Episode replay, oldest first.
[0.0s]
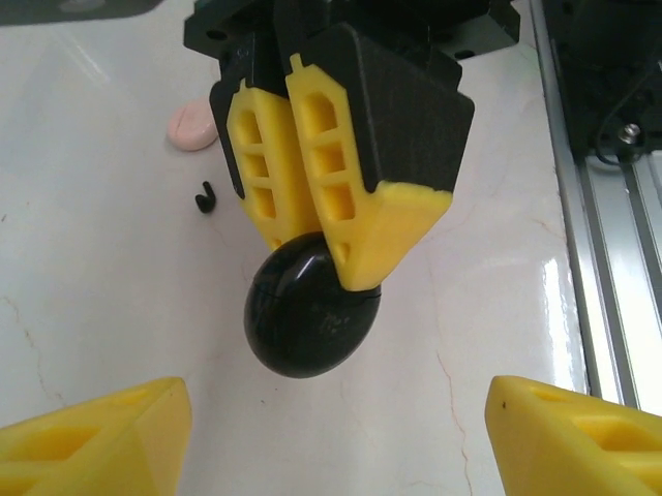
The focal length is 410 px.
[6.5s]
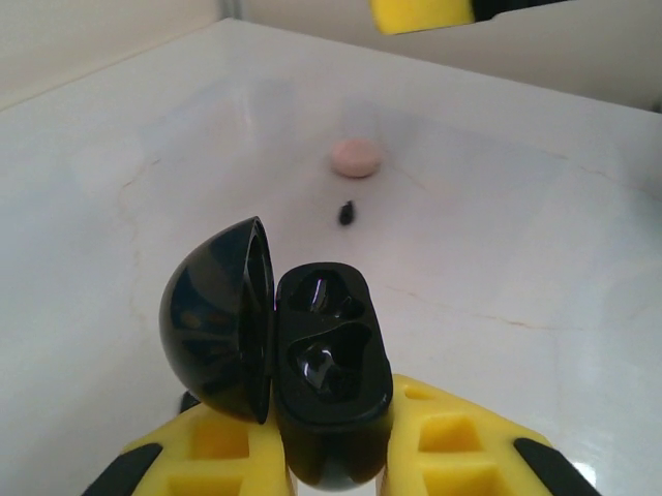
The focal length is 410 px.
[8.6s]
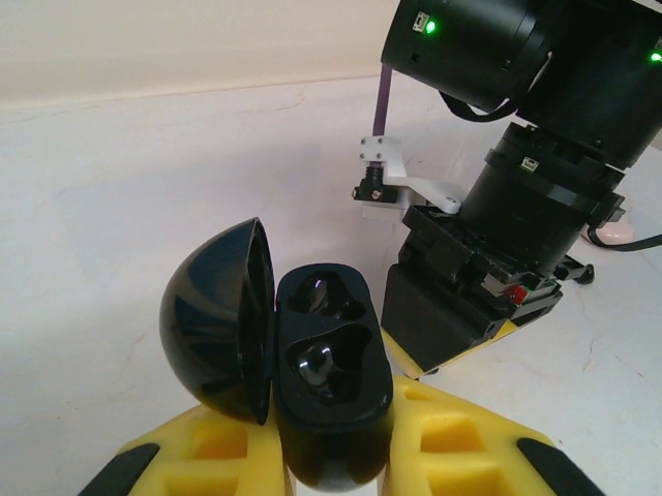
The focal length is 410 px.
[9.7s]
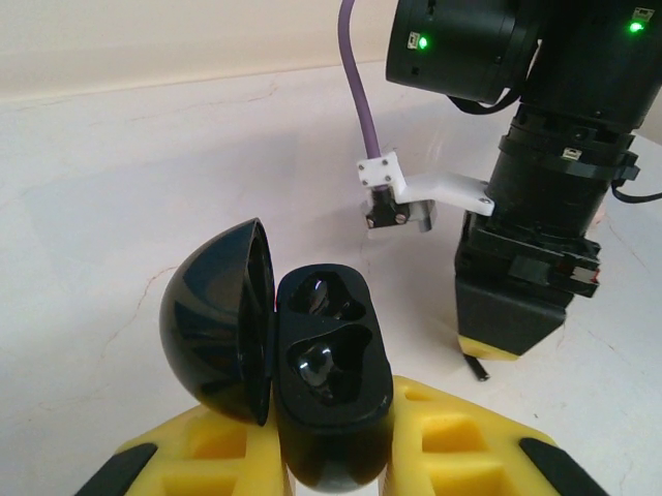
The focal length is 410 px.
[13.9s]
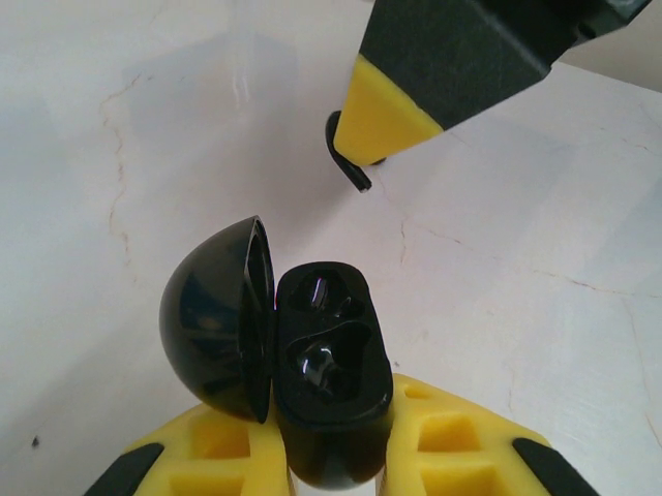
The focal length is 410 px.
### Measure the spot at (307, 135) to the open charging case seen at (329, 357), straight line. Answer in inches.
10.1 inches.

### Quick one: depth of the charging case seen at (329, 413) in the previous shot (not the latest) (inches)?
2.5 inches.

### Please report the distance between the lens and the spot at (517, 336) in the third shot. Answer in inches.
11.7 inches.

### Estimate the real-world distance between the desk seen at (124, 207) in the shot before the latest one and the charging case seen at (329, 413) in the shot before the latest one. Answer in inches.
12.5 inches.

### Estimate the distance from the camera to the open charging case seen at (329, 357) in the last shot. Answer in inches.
3.1 inches.

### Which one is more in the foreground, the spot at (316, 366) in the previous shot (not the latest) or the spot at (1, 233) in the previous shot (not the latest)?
The spot at (316, 366) in the previous shot (not the latest).

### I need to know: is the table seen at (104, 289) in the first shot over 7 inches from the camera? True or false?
True.

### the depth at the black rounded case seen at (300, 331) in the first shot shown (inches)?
4.7 inches.

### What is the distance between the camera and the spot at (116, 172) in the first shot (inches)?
14.8 inches.

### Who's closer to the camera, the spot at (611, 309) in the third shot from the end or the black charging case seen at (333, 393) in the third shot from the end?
The black charging case seen at (333, 393) in the third shot from the end.

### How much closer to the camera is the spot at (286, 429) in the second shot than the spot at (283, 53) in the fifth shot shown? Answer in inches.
14.0 inches.

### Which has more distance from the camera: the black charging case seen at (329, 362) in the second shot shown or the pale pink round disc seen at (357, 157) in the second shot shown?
The pale pink round disc.

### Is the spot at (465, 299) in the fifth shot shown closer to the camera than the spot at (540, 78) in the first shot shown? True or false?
True.

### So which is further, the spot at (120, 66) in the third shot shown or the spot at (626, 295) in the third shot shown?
The spot at (120, 66) in the third shot shown.

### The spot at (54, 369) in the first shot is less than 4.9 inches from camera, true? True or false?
False.

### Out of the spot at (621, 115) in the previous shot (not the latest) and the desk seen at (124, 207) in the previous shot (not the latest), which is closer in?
The spot at (621, 115) in the previous shot (not the latest).

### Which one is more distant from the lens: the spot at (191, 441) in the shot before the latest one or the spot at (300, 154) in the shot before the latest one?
The spot at (300, 154) in the shot before the latest one.

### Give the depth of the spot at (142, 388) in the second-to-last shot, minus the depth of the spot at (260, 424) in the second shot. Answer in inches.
6.1 inches.

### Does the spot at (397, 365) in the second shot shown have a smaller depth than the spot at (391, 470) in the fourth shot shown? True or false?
False.

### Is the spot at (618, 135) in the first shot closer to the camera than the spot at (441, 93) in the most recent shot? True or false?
False.

